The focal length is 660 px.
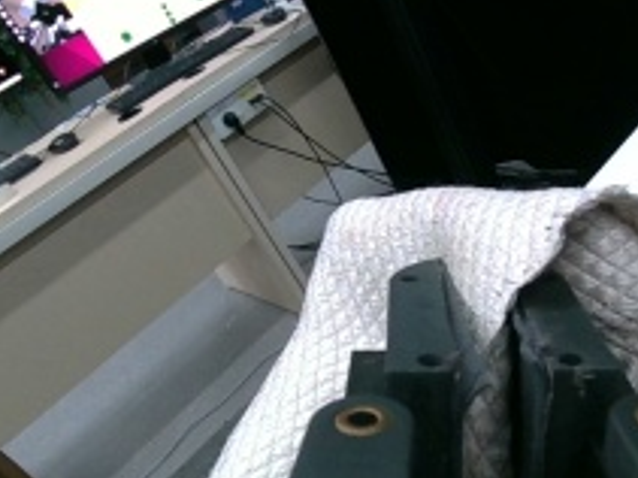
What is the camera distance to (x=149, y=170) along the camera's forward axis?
5.391ft

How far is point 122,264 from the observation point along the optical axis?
5.389ft

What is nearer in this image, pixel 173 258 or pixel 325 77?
pixel 173 258

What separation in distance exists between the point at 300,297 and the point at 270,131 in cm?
49.0

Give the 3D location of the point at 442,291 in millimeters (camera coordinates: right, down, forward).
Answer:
(18, 8, 95)

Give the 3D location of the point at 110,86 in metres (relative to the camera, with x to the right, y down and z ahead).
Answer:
(-0.580, -0.431, 1.992)

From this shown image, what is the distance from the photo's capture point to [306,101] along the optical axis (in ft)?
6.06

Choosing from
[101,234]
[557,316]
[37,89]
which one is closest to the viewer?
[557,316]

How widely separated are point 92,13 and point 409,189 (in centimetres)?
96.3

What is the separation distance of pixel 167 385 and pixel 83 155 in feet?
2.64

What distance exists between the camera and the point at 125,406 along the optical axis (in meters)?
2.10

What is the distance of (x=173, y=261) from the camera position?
172.4cm

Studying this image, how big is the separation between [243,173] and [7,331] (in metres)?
0.65

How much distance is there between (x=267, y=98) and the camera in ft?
5.77

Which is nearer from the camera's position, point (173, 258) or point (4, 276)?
point (4, 276)

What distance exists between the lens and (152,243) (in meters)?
1.68

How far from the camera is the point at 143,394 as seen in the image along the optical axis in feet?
6.91
